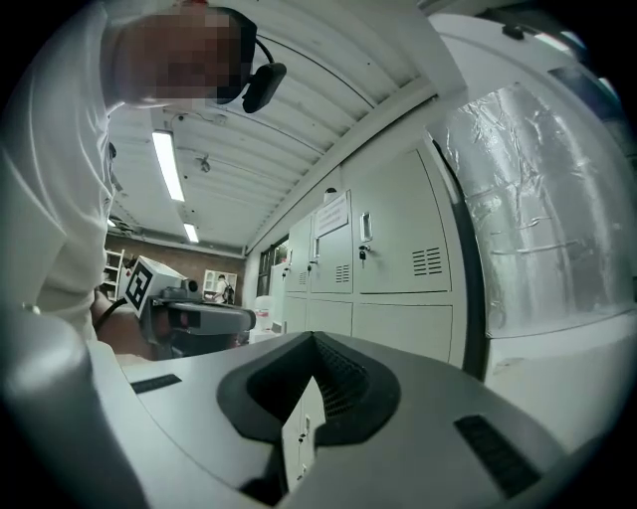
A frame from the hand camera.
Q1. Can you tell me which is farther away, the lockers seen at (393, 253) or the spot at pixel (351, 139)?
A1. It's the spot at pixel (351, 139).

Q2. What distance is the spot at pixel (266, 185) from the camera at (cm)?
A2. It's about 205.2 cm away.

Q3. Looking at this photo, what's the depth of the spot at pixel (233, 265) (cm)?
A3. About 474.1 cm from the camera.

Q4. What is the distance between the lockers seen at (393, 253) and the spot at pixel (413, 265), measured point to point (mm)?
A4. About 68 mm, straight-line.

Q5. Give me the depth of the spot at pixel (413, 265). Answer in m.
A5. Around 0.335 m.

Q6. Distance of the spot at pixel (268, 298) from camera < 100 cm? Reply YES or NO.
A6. NO.

